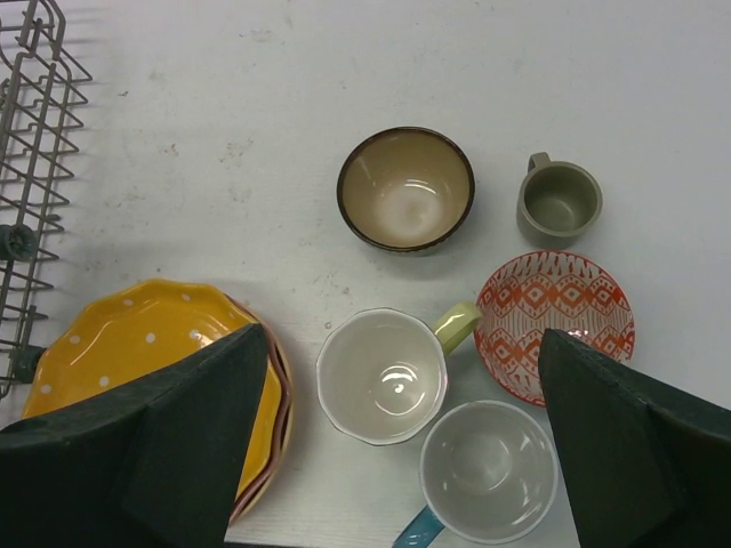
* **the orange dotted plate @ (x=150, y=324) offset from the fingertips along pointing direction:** 139 millimetres
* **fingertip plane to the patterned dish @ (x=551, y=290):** 170 millimetres
